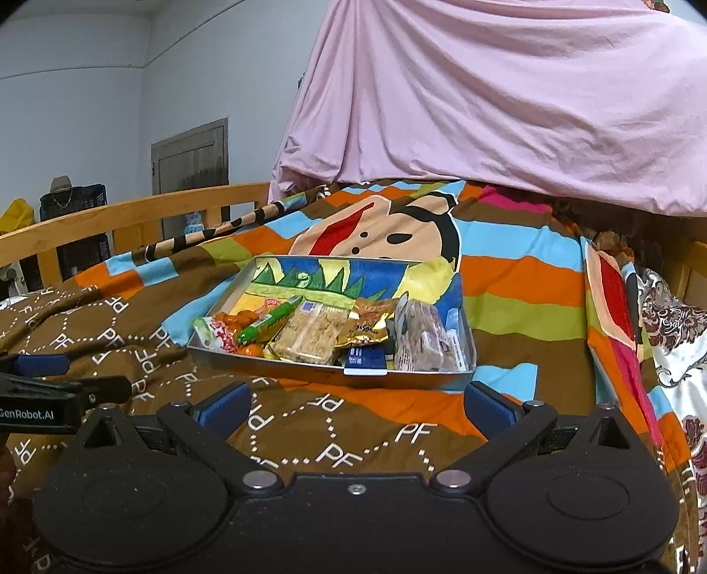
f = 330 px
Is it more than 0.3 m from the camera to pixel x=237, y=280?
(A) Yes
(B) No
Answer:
A
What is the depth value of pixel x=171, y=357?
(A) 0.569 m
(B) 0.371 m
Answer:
B
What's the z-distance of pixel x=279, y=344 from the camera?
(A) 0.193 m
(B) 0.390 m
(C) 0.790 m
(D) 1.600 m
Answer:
B
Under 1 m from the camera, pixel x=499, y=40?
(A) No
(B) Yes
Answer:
B
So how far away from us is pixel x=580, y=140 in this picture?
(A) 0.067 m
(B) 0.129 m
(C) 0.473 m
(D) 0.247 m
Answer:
C
